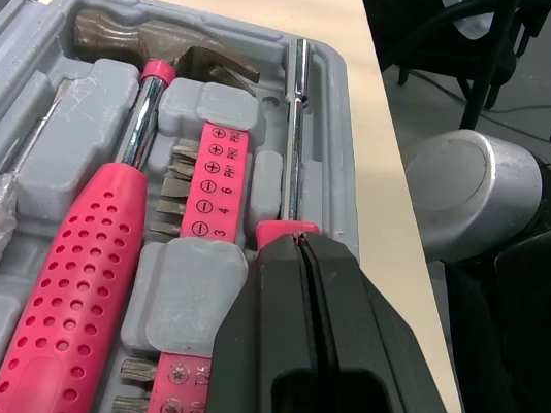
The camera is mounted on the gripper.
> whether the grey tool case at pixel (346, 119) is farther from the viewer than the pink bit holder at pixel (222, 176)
Yes
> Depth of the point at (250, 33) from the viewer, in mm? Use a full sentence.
The point at (250, 33) sits 170 mm from the camera.
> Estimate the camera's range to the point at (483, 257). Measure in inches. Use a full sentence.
The point at (483, 257) lies at roughly 10.7 in from the camera.
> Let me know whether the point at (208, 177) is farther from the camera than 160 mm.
No
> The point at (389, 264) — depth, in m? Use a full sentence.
Relative to the camera, the point at (389, 264) sits at a depth of 0.139 m.
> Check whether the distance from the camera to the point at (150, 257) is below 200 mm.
Yes
